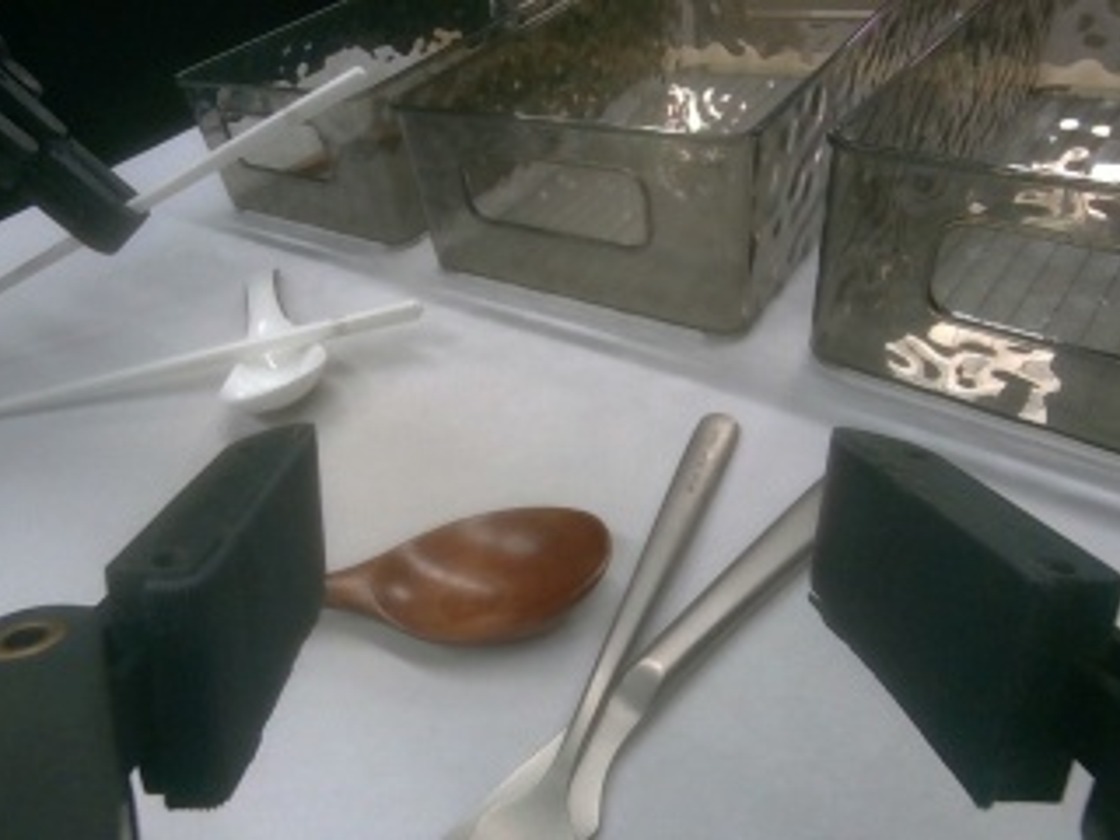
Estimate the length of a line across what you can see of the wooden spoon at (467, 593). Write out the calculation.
Physical size ≈ 3.3 cm
Opposite edges: (467, 519), (467, 642)
Apparent size = 642 - 519 = 123 px
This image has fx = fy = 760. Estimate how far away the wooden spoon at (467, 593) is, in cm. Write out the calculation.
Depth = focal length × physical size / apparent size = 760 × 3.3 / 123 = 20.4 cm
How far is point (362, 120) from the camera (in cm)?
33.4
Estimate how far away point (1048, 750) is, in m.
0.07
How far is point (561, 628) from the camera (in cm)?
20.1
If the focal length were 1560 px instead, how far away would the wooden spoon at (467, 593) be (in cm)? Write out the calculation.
Depth = focal length × physical size / apparent size = 1560 × 3.3 / 123 = 41.9 cm
